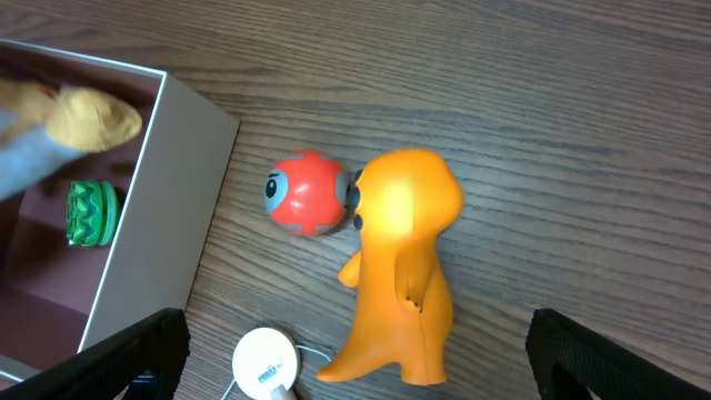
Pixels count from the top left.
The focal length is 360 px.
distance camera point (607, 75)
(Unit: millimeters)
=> 255
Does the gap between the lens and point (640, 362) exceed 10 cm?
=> no
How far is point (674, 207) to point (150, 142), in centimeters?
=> 33
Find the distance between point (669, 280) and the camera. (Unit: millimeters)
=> 232
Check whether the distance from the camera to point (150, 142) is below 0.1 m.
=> no
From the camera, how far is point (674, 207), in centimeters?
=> 24
